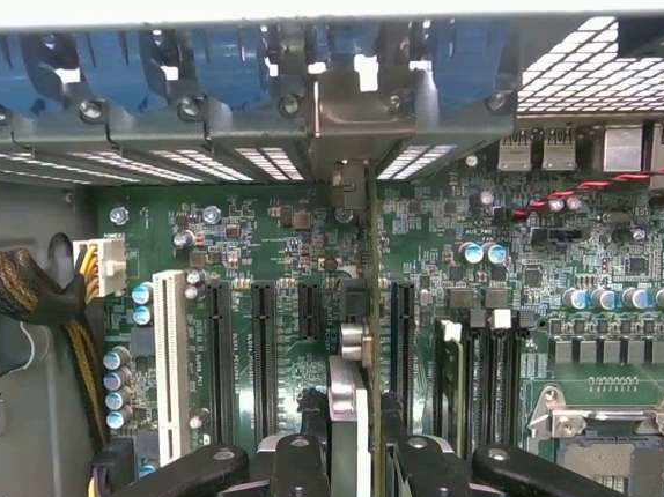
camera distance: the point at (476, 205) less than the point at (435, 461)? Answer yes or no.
no
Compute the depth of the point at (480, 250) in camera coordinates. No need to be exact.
20 centimeters
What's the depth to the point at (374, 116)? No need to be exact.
9 centimeters
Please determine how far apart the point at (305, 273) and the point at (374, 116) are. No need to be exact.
12 centimeters
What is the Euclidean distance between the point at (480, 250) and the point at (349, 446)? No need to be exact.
11 centimeters
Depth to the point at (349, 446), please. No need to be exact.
13 centimeters
